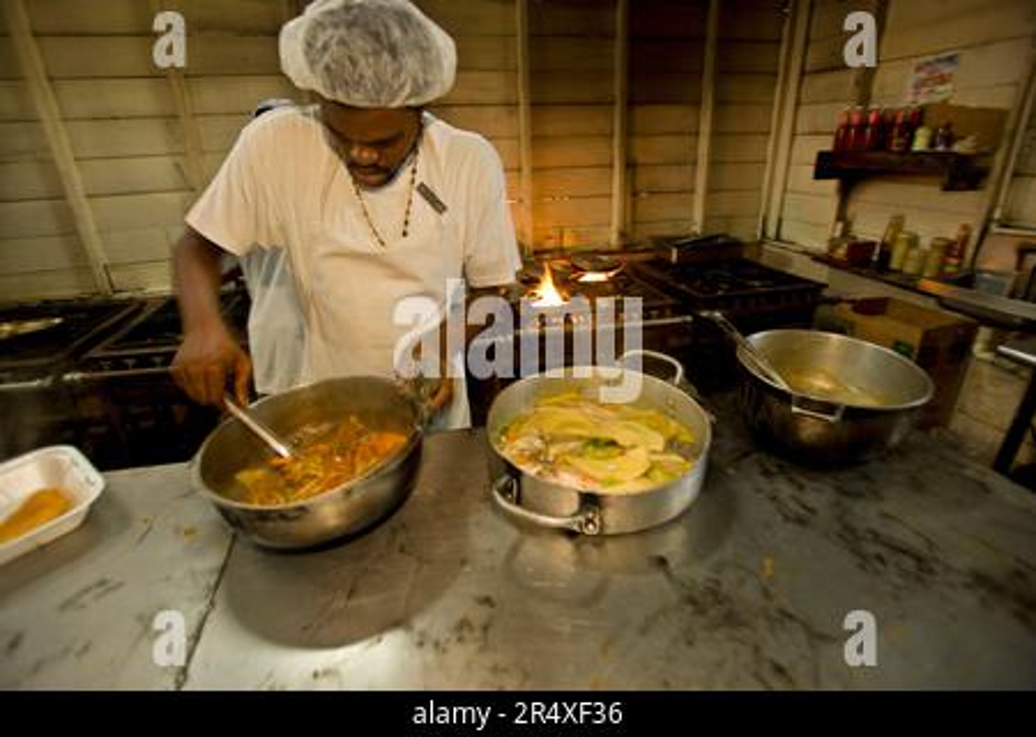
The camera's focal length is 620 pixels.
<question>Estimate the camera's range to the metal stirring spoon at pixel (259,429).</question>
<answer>989mm.</answer>
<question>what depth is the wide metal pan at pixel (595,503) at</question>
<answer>859mm.</answer>
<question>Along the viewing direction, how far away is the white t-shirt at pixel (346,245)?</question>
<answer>1296mm.</answer>
